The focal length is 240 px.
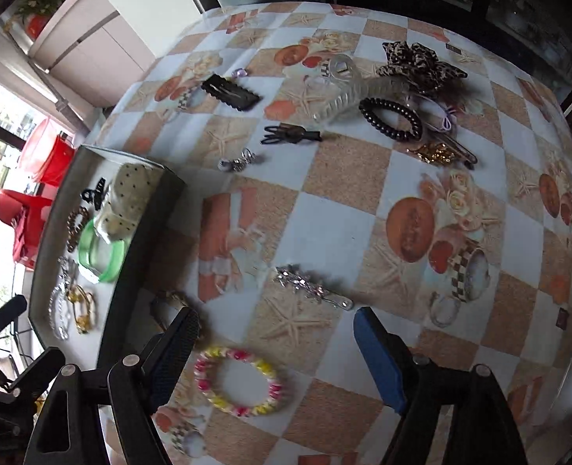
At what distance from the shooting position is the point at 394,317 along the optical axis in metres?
0.159

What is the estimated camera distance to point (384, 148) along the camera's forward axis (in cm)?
19.2

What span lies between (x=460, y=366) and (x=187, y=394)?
239mm

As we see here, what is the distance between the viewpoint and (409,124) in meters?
0.192

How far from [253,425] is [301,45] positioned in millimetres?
423

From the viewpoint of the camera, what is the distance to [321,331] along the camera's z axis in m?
0.167

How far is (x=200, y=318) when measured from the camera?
0.186 m

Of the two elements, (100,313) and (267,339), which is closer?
(267,339)

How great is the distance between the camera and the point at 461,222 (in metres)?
0.164

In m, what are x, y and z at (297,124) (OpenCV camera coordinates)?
(0.012, -0.102, 0.214)

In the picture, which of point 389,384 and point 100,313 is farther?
point 100,313

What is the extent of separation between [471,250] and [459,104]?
16.5 cm

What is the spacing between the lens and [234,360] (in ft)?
0.564

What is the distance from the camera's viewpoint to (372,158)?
192 mm

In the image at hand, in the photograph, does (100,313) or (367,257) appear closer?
(367,257)

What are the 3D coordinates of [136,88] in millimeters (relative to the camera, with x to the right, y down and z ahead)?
(-243, -248, 293)

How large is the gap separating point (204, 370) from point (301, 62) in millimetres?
339
